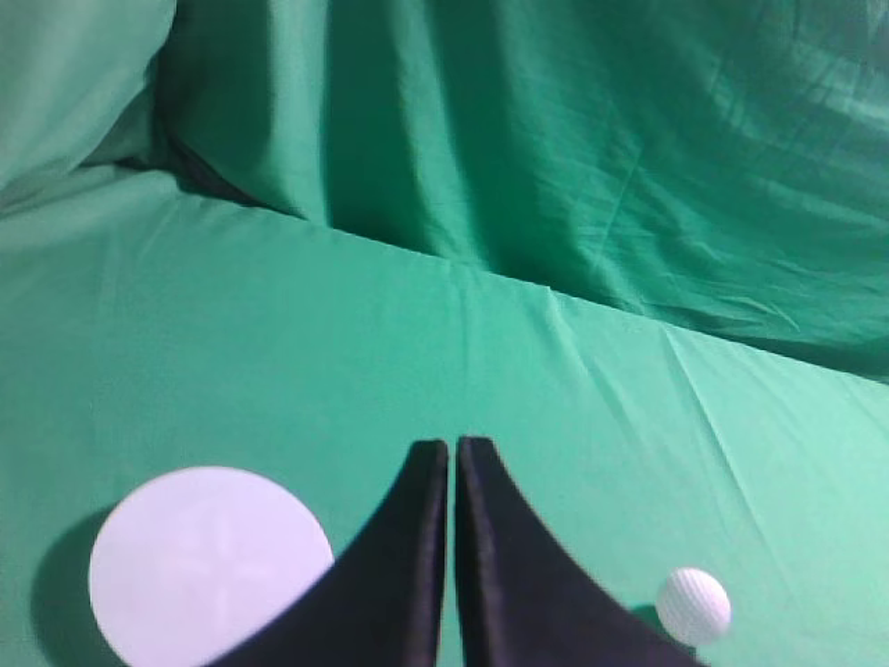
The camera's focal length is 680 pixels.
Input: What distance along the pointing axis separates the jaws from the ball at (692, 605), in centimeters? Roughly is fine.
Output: about 19 centimeters
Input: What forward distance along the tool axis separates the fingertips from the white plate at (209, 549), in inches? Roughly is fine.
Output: about 7 inches
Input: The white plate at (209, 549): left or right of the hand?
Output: left
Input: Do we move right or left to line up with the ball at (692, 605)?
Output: right
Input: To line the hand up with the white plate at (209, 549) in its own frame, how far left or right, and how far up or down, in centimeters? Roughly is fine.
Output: 12 centimeters to the left, then 16 centimeters down
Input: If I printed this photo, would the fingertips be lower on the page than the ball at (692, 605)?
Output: no
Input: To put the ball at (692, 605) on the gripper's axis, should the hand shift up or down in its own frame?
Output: down
